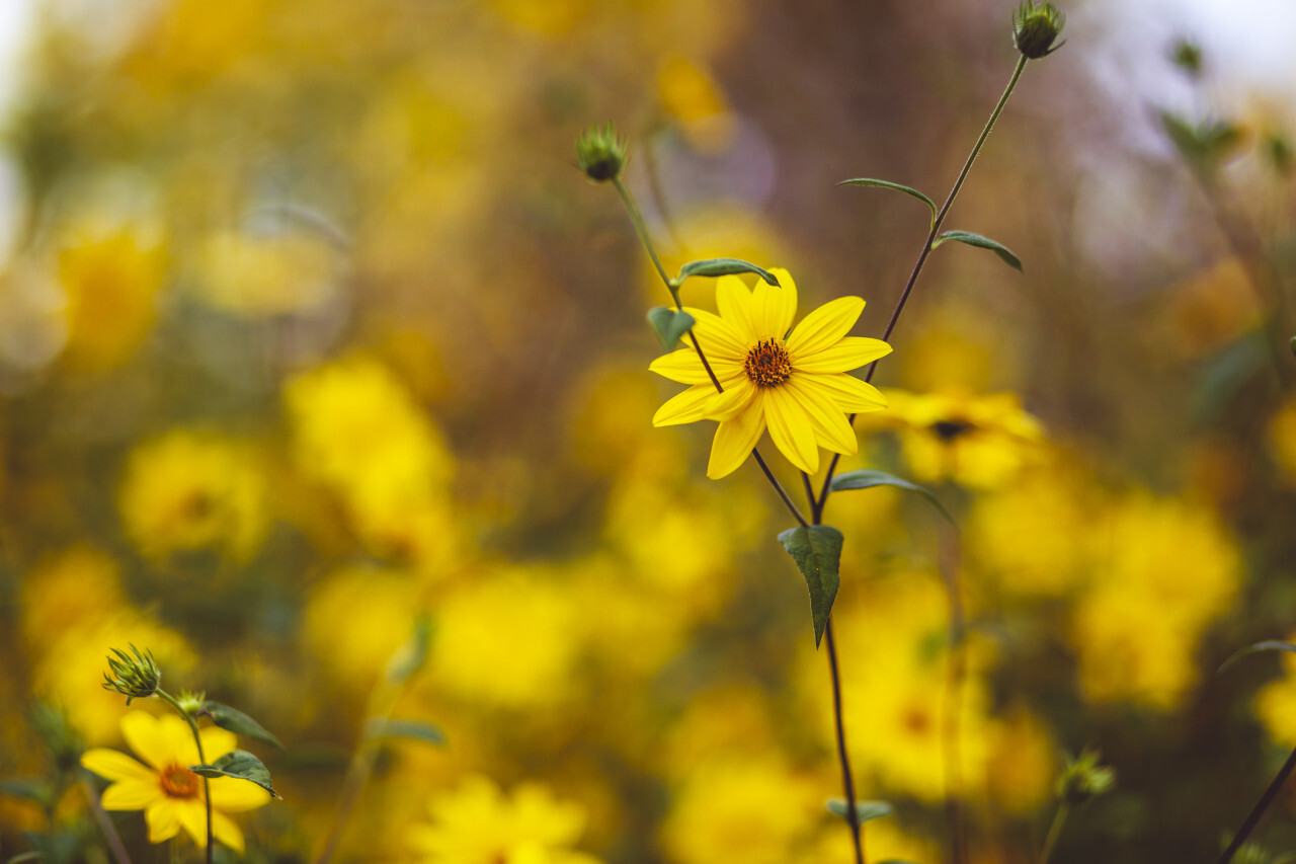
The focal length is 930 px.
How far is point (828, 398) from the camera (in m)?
0.25
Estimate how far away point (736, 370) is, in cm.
26.6
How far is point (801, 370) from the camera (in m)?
0.26
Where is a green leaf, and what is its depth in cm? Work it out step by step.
Pixel: (885, 481)
Edges: (838, 474), (958, 525)
Size in the image = sqrt((958 - 838)^2 + (525 - 474)^2) = 130 px
Actual size: about 3.4 cm
Depth = focal length * actual size / size in the image = 930 * 3.4 / 130 = 24.3 cm
